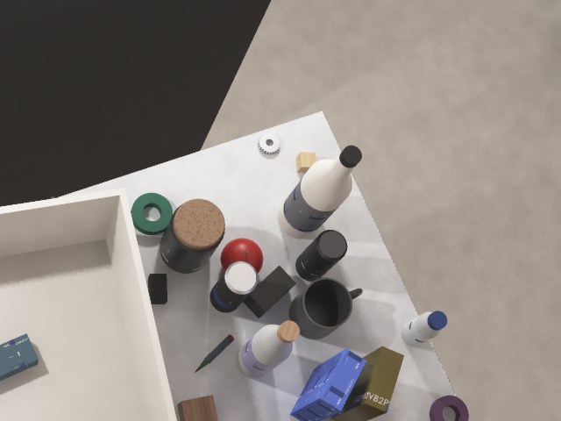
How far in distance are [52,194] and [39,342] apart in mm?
912

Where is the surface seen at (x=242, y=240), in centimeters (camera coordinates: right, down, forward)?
(-6.3, 5.0, 168.8)

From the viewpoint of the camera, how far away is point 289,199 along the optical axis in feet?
5.602

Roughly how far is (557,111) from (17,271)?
2031 mm

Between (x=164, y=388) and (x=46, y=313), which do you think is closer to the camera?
(x=164, y=388)

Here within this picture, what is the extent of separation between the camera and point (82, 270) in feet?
5.449

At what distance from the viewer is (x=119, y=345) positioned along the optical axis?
5.370 ft

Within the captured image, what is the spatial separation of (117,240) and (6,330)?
8.91 inches

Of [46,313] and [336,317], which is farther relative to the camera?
[336,317]

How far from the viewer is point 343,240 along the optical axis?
5.413 ft

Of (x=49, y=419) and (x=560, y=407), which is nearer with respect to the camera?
(x=49, y=419)

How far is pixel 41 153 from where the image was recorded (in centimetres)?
218.7

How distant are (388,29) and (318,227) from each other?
4.926 feet

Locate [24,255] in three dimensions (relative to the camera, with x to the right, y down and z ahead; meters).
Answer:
(-0.413, 0.073, 1.645)

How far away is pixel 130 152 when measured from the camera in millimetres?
2420

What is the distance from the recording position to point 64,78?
1.879m

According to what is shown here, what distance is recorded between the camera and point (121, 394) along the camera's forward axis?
1613 millimetres

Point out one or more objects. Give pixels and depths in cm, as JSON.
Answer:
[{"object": "jar", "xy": [192, 236], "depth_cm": 157.5}, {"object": "bottle", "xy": [266, 349], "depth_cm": 153.2}]
